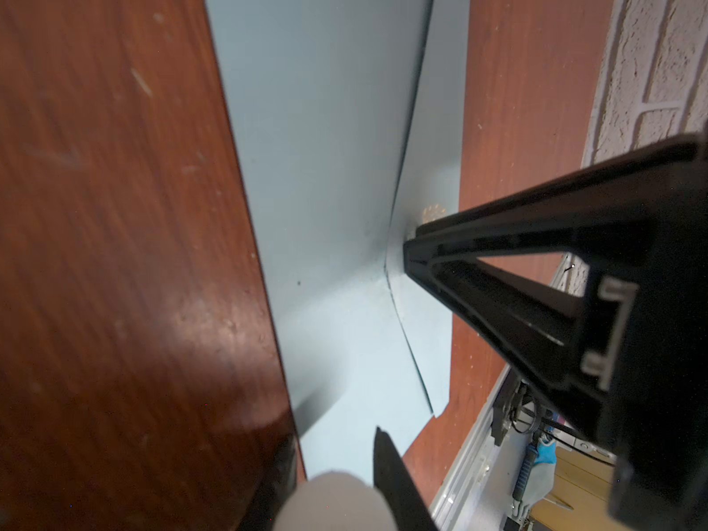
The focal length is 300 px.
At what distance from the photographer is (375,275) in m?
0.115

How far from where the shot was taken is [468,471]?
0.300 meters

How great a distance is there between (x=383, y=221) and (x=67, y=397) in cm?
9.5

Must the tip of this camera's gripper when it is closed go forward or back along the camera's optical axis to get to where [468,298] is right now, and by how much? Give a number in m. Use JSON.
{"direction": "forward", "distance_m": 0.022}

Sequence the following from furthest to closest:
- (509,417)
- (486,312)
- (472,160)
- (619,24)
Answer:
(619,24) > (509,417) > (472,160) > (486,312)

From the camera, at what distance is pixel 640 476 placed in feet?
0.218

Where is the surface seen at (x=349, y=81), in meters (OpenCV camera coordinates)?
(-0.002, -0.049, 0.088)

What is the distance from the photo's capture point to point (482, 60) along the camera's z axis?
15.3cm

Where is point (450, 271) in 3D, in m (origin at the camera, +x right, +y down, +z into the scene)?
(0.038, 0.003, 0.123)

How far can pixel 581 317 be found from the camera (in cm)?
8.3

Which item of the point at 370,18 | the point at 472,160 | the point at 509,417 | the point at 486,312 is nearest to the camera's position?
the point at 370,18

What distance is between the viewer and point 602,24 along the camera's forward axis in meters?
0.390

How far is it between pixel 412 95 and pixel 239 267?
0.285 feet

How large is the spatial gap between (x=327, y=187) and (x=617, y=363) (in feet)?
0.273

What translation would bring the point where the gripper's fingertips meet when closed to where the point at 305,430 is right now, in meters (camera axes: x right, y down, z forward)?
(-0.010, -0.002, 0.007)

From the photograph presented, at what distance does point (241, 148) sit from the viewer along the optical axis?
0.066 meters

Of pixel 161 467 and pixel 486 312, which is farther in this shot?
pixel 486 312

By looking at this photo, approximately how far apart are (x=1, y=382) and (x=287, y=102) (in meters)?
0.073

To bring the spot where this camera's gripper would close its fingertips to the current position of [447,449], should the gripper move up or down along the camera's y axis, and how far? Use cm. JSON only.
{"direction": "down", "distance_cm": 8.1}

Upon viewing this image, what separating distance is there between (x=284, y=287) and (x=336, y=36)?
6.4 centimetres

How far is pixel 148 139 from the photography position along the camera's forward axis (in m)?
0.052

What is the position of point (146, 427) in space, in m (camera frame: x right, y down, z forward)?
(-0.044, 0.032, 0.060)

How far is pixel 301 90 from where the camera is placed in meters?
0.075

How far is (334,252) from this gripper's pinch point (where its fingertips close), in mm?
58

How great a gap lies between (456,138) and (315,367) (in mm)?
118

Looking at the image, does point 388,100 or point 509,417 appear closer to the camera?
point 388,100
